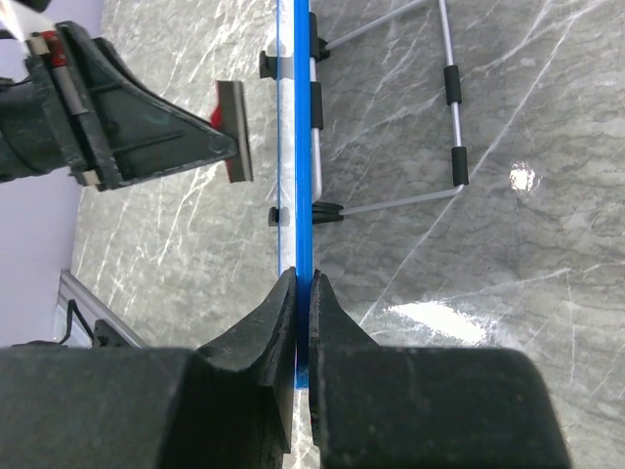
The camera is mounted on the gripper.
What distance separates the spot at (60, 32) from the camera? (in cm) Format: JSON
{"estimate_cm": 21.9}

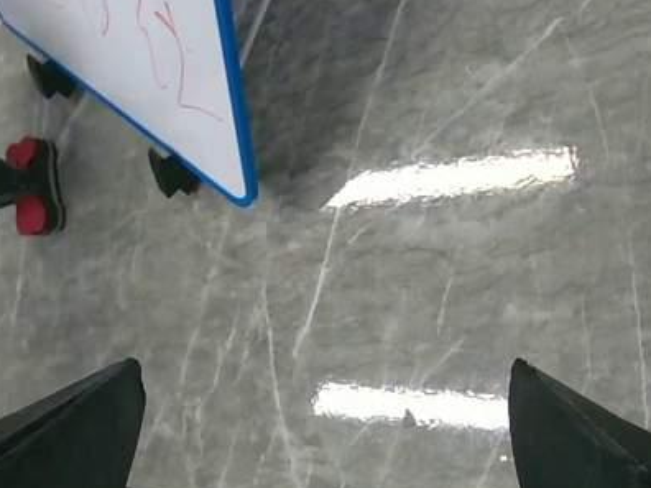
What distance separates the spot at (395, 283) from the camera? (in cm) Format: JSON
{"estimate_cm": 34.2}

